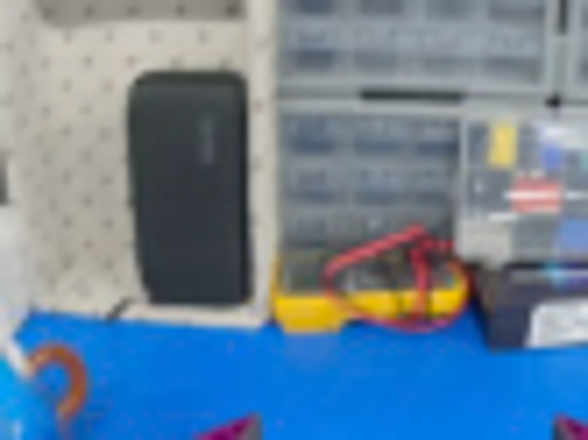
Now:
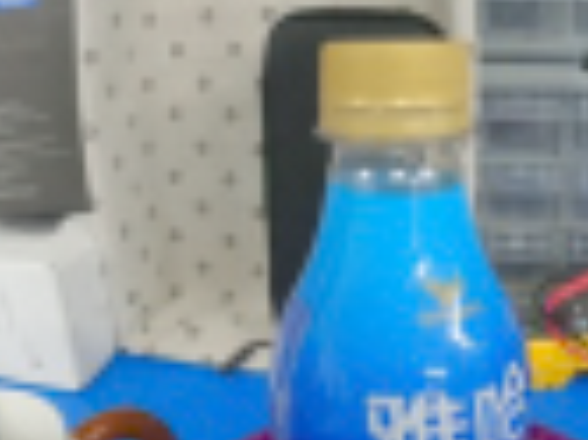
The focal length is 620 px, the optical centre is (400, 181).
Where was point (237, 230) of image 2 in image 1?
[112, 216]
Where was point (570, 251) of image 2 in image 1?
[352, 230]
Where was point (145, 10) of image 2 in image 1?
[42, 56]
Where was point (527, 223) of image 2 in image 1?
[320, 209]
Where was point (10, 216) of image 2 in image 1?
out of view
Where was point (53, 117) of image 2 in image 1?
out of view
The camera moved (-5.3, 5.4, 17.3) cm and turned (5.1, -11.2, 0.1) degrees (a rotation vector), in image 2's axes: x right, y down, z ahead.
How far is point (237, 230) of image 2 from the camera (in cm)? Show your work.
Match in image 1: (112, 216)
Lens distortion: too large to triangulate
Depth by eye ≈ 46.5 cm
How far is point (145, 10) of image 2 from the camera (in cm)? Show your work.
Match in image 1: (42, 56)
Lens distortion: too large to triangulate
Depth by eye ≈ 42.1 cm
